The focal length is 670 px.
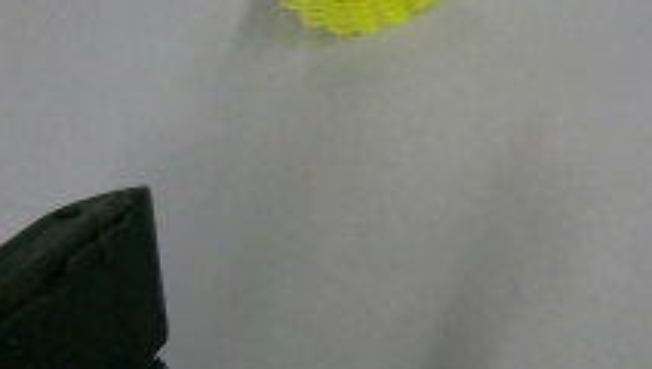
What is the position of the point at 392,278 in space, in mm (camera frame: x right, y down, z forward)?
(21, 30, 211)

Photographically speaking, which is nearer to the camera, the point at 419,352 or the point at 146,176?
the point at 419,352

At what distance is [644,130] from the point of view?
0.703ft

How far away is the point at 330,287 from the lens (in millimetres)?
213

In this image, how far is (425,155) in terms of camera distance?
22.2 cm

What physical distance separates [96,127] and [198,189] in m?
0.043

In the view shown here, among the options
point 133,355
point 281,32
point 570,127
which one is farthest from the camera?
point 281,32

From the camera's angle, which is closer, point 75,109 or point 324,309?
point 324,309

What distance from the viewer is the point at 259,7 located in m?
0.247

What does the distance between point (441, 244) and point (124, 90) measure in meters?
0.121

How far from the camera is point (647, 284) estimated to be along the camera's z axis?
20.0 centimetres

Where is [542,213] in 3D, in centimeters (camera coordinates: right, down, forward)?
(7.1, 1.0, 21.1)

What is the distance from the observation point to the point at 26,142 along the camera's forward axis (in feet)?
0.793

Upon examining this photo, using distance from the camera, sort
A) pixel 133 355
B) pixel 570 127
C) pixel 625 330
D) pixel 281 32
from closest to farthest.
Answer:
1. pixel 133 355
2. pixel 625 330
3. pixel 570 127
4. pixel 281 32

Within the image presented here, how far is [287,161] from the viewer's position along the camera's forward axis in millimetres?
228

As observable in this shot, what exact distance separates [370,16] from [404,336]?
0.112 meters

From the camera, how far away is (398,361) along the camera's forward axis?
0.667ft

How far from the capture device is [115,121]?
0.240 meters

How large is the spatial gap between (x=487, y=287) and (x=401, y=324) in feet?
0.097

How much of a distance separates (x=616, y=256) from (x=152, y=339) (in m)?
0.163

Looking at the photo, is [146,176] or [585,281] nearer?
[585,281]

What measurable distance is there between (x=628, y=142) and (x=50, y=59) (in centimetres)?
20.3

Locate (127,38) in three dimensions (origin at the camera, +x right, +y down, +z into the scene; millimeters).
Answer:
(-69, -52, 249)
